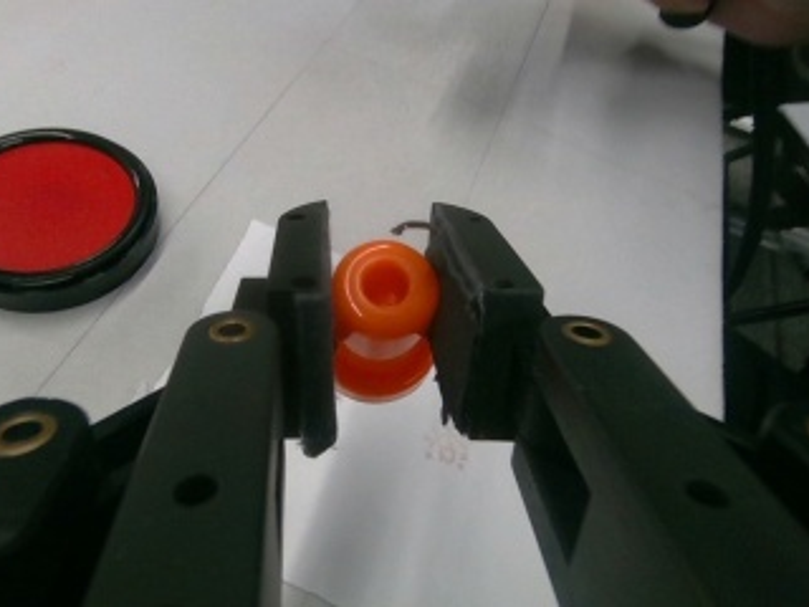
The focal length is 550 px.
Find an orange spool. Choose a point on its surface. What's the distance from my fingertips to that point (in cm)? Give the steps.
Where the fingertips would meet: pixel (365, 279), depth ≈ 10.8 cm
Orange spool: pixel (383, 276), depth ≈ 10.3 cm
Forward = object depth - fingertip depth = 10.3 - 10.8 = -0.5 cm
Right of the fingertips ≈ 0.3 cm
Down from the fingertips ≈ 0.0 cm
Total distance = √(forward² + right² + down²) = √((-0.5)² + 0.3² + 0.0²) = 0.6 cm
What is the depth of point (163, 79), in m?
0.234
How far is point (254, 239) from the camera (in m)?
0.196
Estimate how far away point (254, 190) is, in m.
0.208
